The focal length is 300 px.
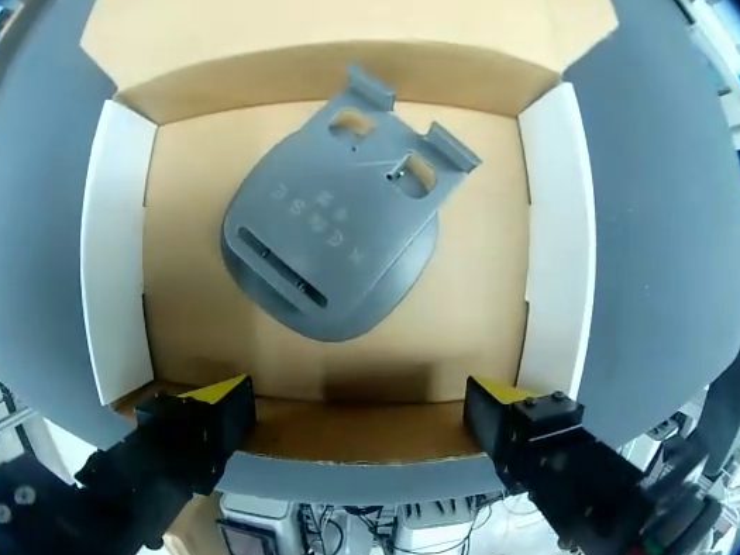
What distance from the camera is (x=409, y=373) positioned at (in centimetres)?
13.0

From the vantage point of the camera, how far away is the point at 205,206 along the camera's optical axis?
12.4 cm

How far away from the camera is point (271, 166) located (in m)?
0.111

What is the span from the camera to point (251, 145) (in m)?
0.123

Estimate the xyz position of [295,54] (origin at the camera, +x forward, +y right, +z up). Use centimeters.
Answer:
(8.6, -2.7, 8.4)

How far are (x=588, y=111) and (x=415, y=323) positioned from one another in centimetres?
16.7

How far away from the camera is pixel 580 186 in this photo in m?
0.093

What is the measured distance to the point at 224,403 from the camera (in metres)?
0.079

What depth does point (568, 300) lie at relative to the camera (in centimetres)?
10.5

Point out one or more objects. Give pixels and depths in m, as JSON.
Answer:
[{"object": "cardboard box", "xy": [123, 255], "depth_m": 0.111}, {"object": "grey metal phone stand", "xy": [333, 233], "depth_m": 0.111}]

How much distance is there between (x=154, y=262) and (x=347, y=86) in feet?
0.419

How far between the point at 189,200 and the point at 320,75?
8.6 centimetres

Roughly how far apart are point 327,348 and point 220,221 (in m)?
0.077

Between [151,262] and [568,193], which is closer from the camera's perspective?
[568,193]

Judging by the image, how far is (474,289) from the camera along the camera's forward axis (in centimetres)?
12.8

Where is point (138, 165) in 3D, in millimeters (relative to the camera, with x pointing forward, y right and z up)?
(113, -121, 60)

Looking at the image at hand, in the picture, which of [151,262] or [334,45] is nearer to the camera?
[334,45]
